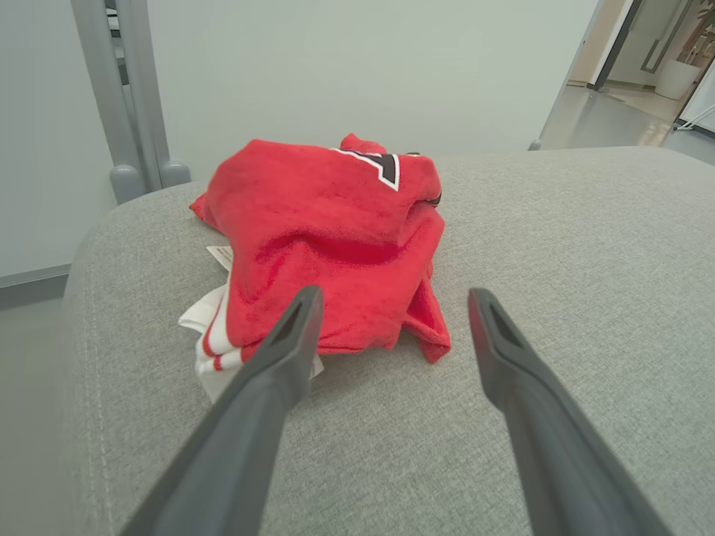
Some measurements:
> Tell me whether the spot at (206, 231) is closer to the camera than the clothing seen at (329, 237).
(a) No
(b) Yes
(a) No
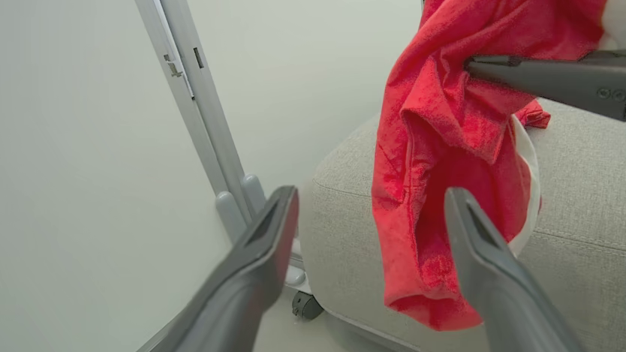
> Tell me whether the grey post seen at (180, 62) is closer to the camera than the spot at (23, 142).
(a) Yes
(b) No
(b) No
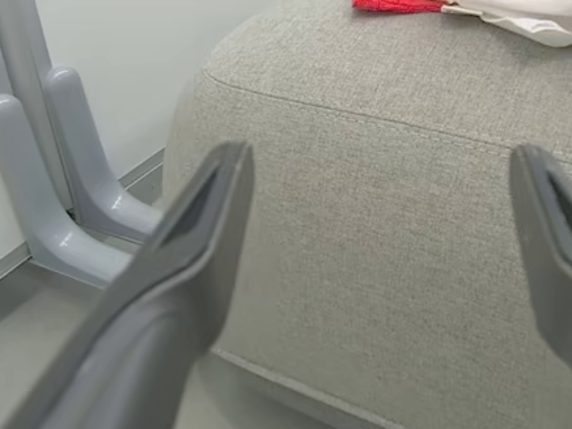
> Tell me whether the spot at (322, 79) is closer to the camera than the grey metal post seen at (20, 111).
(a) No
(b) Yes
(b) Yes
